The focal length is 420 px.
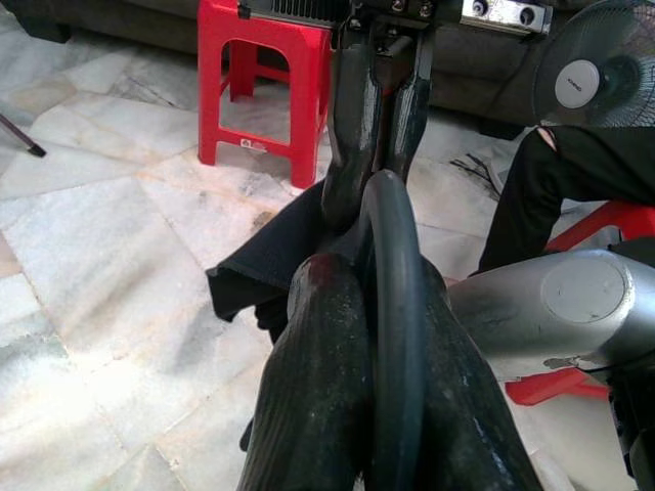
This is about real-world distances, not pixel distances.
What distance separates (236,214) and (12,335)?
544 millimetres

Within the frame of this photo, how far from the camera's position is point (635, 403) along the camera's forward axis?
0.27 m

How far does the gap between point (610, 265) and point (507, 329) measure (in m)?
0.09

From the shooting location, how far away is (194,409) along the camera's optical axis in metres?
0.81

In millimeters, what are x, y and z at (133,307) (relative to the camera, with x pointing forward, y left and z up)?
(907, 438, -137)

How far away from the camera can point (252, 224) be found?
3.521 ft

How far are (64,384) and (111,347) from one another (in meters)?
0.10

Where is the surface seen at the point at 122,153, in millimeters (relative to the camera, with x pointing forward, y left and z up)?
(1143, 584, 256)

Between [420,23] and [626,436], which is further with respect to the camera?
[626,436]

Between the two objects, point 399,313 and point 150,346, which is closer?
point 399,313

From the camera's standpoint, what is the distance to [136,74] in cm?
134.1

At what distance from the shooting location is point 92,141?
1.15 meters

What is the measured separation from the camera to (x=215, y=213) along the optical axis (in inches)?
42.39

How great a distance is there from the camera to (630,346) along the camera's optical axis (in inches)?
10.71

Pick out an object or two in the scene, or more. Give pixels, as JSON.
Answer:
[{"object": "red stool", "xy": [263, 86]}]

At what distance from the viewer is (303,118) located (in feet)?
3.51

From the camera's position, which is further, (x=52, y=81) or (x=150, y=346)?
(x=52, y=81)

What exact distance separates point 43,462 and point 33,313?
0.31 m
